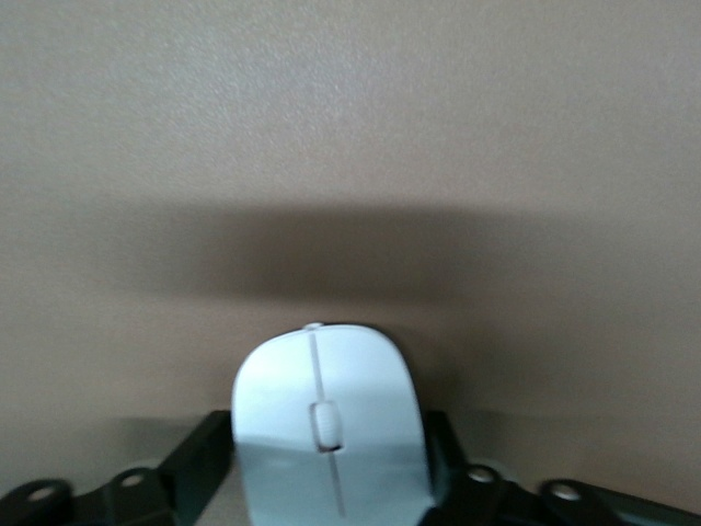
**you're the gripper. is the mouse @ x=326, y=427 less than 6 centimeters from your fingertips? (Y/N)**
Y.

